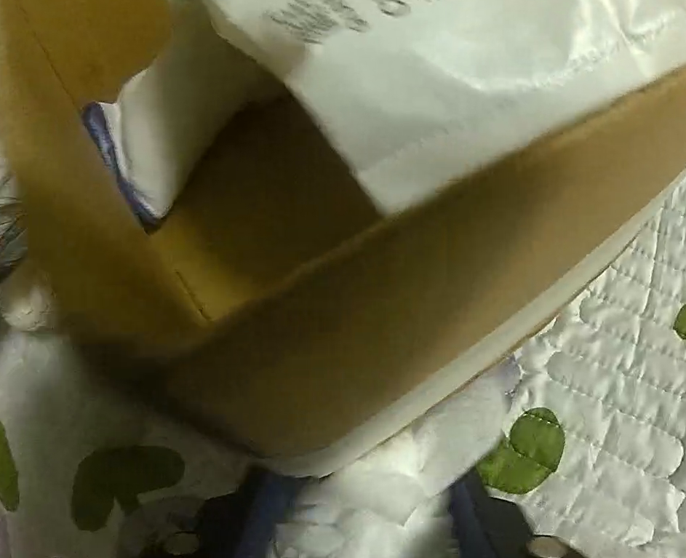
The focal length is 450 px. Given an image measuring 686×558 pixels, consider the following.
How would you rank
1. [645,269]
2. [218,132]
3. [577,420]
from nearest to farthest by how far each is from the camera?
[577,420] → [645,269] → [218,132]

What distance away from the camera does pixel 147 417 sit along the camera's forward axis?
0.14 m

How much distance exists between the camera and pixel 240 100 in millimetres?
169

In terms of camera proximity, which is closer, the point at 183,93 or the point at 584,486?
the point at 584,486

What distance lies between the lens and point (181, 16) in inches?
5.60

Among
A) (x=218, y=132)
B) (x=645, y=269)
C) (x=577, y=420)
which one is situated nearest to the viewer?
(x=577, y=420)

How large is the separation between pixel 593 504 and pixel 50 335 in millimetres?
206

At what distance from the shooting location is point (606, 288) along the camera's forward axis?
0.15 metres

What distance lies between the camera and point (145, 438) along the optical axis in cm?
13.3

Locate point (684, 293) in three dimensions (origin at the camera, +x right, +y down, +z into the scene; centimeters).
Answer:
(13.2, 0.0, 13.7)

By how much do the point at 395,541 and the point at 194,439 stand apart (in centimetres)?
7.3

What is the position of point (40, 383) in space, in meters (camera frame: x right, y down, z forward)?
(-0.121, 0.037, 0.145)

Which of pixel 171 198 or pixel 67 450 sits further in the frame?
pixel 171 198

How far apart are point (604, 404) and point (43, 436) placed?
0.655 ft

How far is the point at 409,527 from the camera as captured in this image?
0.09 meters

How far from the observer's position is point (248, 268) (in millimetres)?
150

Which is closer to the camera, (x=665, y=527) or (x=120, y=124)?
(x=665, y=527)

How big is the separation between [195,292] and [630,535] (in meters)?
0.16

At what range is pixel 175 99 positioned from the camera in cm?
15.5

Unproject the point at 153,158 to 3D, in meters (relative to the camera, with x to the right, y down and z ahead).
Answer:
(-0.073, -0.048, 0.159)

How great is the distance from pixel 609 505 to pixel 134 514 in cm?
14.8

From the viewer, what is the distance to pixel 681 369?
120mm

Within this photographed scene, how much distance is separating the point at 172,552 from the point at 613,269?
17.2cm
